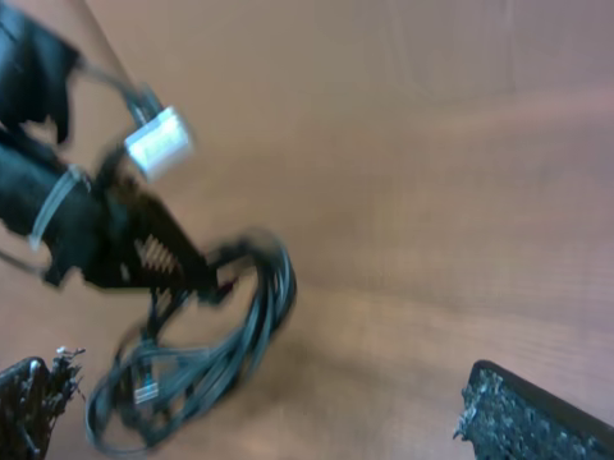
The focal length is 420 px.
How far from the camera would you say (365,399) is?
32.7cm

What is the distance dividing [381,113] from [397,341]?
45.7 cm

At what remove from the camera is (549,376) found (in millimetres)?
293

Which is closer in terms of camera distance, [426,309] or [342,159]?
[426,309]

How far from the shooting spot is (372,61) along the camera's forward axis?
25.72 inches

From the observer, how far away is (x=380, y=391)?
1.074 ft

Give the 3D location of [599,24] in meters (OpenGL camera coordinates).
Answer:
(0.327, 0.232, -0.497)

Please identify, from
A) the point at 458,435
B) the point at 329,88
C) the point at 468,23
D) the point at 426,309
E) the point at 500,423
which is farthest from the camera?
the point at 329,88

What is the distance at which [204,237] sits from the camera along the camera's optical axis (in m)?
0.619

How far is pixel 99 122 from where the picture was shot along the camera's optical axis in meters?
0.981

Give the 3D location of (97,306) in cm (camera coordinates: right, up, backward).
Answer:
(-30.8, -11.2, -58.3)

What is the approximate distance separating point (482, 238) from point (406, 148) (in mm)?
223

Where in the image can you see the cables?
[232, 334]

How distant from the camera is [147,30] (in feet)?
2.744

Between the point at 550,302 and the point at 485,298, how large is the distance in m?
0.045

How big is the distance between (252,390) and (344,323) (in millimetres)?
103

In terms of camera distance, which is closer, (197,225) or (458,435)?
(458,435)

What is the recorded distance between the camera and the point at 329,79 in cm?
71.0
